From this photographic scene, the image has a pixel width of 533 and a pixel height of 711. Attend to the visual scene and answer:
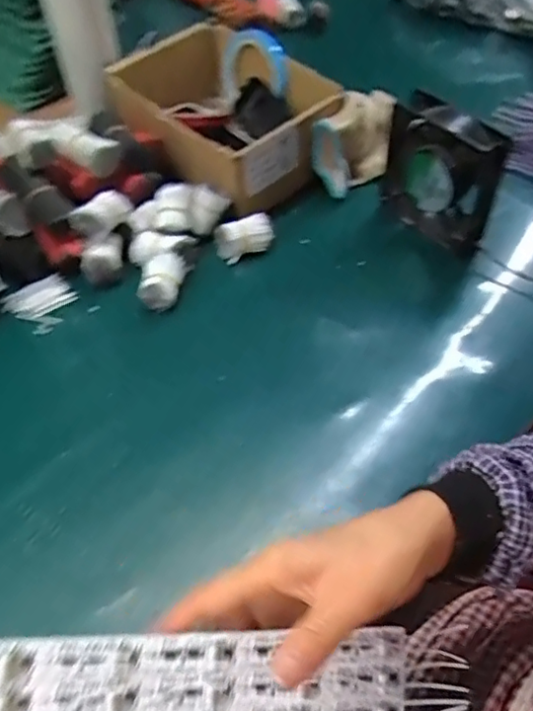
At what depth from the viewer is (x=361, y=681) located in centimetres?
29.5

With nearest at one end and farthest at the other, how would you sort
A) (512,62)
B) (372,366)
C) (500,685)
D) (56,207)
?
(500,685)
(372,366)
(56,207)
(512,62)

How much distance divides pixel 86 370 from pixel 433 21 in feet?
2.51

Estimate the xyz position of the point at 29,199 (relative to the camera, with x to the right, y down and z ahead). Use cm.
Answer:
(-22.7, -14.5, 62.3)

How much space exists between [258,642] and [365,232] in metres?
0.47

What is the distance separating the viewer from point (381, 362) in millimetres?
555

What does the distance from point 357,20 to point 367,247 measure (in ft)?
1.74

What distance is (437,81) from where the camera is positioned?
1.02 meters

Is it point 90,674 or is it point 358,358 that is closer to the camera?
point 90,674

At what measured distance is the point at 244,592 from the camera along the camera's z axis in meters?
0.28

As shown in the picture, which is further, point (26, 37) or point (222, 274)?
point (26, 37)

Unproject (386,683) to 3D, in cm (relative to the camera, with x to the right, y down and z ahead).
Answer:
(6.4, 17.6, 29.6)

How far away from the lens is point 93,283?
0.62 meters

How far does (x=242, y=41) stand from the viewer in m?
0.73

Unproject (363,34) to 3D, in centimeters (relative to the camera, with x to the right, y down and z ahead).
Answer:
(15.6, -49.5, 100.9)

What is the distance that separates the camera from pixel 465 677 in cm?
41.5

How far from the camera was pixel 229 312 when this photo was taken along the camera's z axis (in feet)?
1.94

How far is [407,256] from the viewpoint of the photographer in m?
0.64

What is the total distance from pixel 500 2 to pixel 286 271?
57.9cm

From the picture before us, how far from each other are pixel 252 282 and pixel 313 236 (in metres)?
0.09

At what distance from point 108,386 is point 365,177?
14.70 inches

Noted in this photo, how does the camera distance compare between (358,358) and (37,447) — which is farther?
(358,358)

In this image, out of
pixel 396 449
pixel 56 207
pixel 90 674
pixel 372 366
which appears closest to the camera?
pixel 90 674
